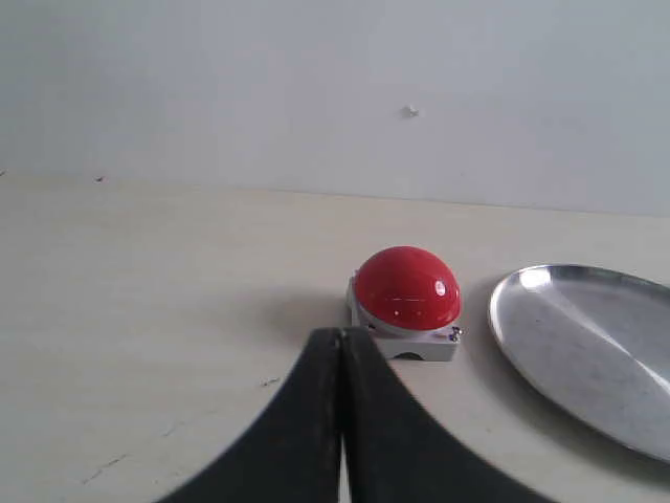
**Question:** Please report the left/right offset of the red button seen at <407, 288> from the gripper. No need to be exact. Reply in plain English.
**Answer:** 0.06 meters to the right to line up with the red button seen at <407, 288>.

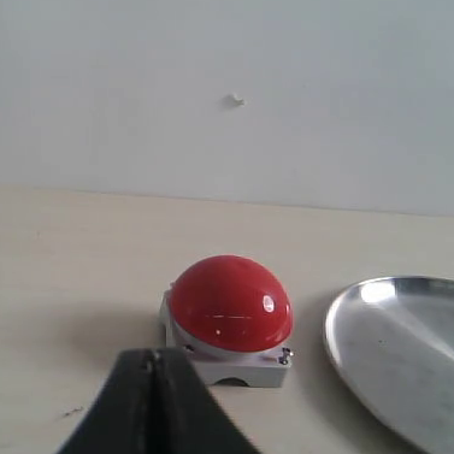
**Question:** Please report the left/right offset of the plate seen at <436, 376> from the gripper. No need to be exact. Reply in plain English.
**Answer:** 0.21 meters to the right to line up with the plate seen at <436, 376>.

